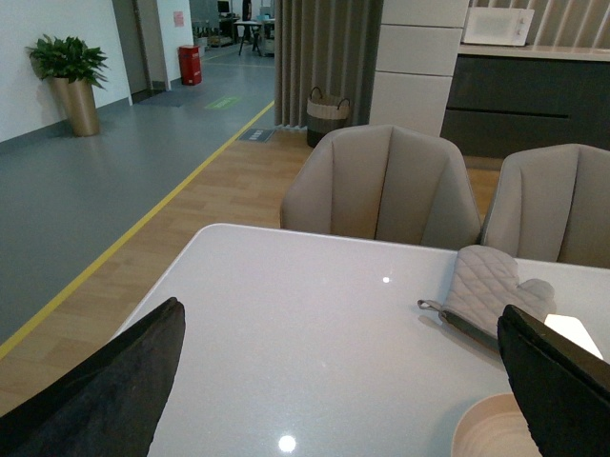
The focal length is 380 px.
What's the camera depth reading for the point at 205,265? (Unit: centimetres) 72.5
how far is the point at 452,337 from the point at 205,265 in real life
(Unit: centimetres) 45.0
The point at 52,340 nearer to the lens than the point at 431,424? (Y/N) N
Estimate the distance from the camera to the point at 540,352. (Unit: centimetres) 8.2
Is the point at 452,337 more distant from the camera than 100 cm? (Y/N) N
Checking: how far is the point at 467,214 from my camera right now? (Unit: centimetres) 79.3
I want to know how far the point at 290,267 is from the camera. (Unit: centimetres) 73.8
